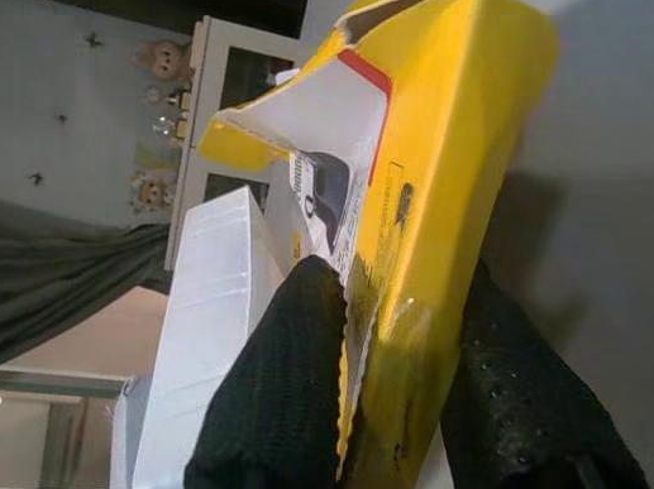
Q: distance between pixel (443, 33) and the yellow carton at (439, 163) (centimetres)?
2.2 centimetres
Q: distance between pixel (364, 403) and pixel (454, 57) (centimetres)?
4.9 centimetres
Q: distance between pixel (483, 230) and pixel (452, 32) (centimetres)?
2.8 centimetres
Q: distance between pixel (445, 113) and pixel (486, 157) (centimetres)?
0.8 centimetres
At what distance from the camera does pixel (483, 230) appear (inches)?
2.7 inches
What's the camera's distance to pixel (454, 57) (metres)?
0.068 metres
